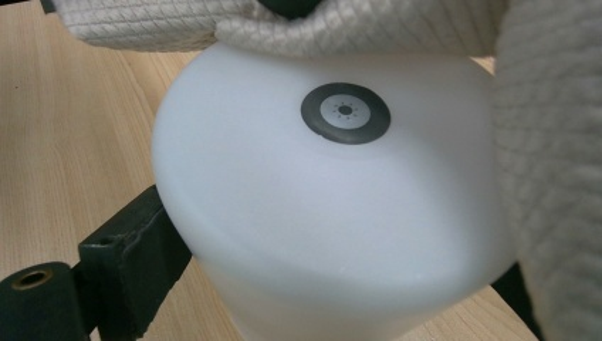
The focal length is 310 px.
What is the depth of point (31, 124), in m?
0.221
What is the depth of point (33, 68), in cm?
26.0
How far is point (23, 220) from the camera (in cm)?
17.6
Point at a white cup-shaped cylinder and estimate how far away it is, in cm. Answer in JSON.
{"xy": [345, 236], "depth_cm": 4.7}
